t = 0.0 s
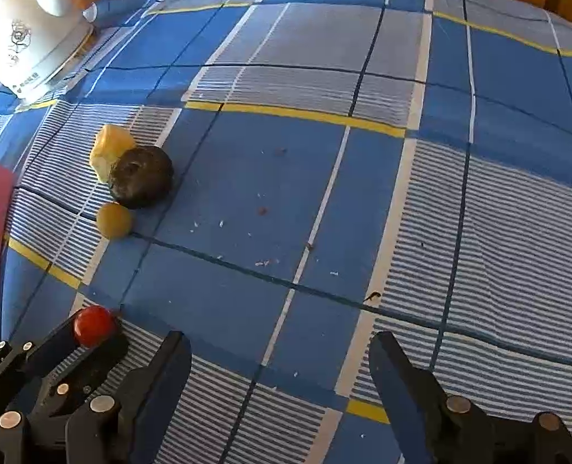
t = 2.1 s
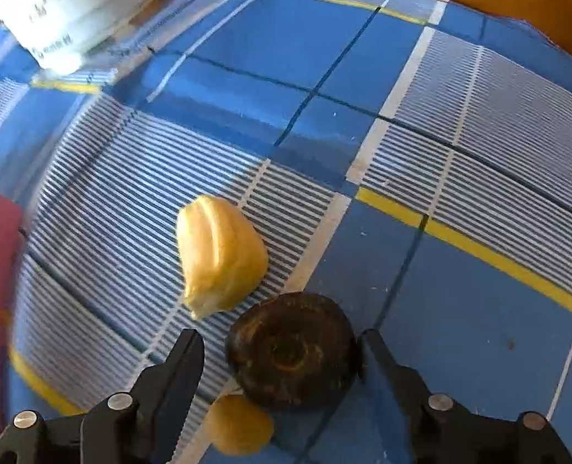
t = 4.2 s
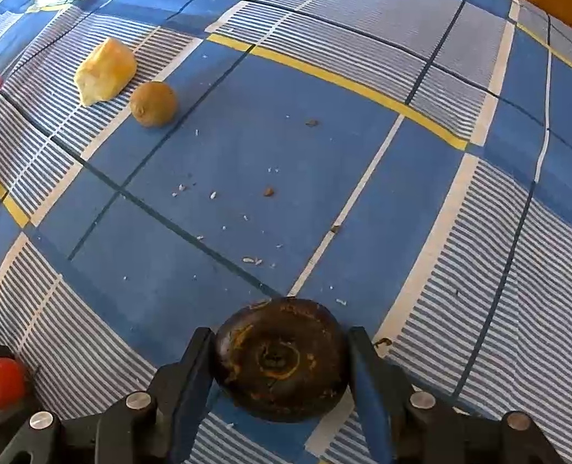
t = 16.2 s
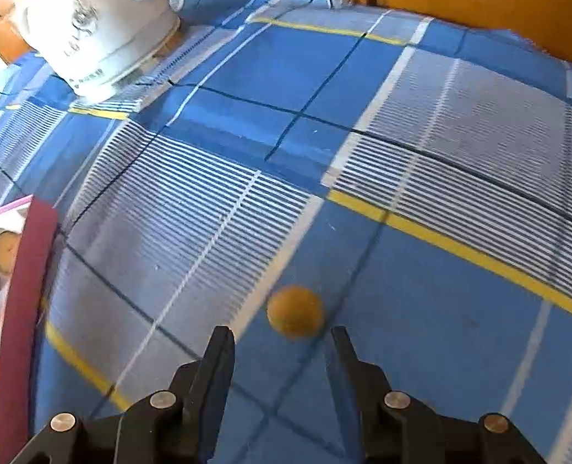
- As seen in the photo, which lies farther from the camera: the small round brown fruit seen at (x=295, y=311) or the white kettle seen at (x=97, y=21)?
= white kettle
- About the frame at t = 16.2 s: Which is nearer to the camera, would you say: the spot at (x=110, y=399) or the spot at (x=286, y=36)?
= spot at (x=110, y=399)
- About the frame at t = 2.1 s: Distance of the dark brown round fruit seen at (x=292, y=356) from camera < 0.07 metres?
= no
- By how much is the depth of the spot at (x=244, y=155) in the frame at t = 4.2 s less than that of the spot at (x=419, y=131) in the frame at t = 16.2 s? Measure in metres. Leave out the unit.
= 0.035
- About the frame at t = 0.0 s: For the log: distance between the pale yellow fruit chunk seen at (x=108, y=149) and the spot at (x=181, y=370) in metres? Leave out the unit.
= 0.176
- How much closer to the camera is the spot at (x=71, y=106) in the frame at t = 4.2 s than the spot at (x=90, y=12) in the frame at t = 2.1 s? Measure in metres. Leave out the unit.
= 0.027
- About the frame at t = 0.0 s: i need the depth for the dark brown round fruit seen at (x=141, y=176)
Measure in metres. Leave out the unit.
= 0.195
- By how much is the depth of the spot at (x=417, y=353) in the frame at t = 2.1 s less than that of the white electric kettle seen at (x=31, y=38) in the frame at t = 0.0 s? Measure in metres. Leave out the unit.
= 0.150
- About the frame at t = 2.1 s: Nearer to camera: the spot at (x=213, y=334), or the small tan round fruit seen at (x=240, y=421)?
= small tan round fruit seen at (x=240, y=421)
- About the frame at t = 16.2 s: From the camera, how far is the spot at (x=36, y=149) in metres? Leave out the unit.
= 0.305
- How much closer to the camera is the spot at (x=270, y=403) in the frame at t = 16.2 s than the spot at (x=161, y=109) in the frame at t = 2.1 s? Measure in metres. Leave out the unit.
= 0.044
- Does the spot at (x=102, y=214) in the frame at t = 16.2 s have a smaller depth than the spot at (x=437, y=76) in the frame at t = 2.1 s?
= no
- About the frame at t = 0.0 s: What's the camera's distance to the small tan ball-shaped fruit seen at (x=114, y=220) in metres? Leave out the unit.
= 0.191
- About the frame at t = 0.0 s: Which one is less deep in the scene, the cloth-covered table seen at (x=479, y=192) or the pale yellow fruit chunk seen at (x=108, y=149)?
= cloth-covered table
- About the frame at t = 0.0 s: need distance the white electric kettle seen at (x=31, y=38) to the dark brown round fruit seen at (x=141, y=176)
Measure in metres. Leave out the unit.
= 0.305
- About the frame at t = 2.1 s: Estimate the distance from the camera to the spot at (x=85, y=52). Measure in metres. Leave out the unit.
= 0.230
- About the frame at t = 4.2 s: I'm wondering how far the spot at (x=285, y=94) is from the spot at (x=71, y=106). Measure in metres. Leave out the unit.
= 0.137
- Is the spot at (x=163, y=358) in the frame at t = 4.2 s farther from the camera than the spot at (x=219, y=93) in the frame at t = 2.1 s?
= no
